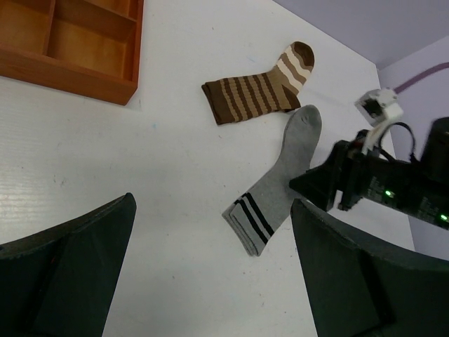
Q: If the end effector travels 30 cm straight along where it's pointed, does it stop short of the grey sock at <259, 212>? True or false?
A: false
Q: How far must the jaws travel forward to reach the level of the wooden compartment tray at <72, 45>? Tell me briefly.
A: 23 cm more.
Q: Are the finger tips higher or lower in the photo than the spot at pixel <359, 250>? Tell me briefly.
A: The finger tips are higher in the photo.
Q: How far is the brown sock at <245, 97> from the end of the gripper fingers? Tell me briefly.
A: 34 cm.
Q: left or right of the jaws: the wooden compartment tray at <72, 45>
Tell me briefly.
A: left
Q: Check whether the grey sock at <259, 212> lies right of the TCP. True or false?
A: true
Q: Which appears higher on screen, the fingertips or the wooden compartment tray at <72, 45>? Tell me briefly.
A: The wooden compartment tray at <72, 45> is higher in the shot.
